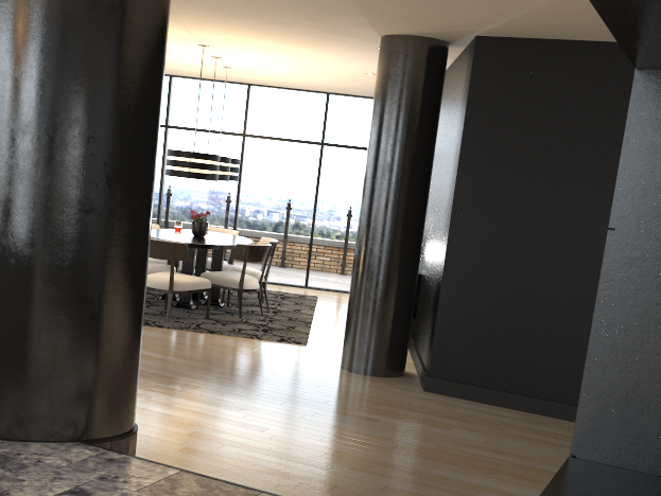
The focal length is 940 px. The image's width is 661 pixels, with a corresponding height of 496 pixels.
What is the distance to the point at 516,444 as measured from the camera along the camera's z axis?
6071mm

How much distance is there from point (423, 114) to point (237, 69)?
4.50 meters

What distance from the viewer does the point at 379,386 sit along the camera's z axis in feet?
24.2

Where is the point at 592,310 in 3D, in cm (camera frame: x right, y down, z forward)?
(191, 46, 688)

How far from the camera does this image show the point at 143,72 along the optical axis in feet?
14.1

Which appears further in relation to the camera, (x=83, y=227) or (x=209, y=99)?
(x=209, y=99)

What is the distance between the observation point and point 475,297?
23.7 feet

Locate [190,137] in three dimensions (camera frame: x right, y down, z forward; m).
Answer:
(-1.97, -1.54, 13.31)

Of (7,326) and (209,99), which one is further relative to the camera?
(209,99)

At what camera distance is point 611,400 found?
1972 millimetres

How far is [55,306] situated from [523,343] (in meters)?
3.98

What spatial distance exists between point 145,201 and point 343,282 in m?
9.04

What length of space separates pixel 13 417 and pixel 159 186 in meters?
9.39

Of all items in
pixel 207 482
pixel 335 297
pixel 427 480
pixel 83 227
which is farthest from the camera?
pixel 335 297

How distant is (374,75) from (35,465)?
7.46 metres

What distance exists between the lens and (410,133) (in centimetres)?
758

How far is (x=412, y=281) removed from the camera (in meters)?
7.77

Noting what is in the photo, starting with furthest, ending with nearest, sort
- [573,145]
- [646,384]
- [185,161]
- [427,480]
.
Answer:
[185,161]
[573,145]
[427,480]
[646,384]

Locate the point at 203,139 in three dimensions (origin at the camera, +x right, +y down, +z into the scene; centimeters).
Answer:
(-179, -151, 1331)

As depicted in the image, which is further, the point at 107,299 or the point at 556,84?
the point at 556,84

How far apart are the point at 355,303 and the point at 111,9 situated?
408 cm

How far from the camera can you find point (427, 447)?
574 cm

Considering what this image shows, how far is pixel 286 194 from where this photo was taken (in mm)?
13324
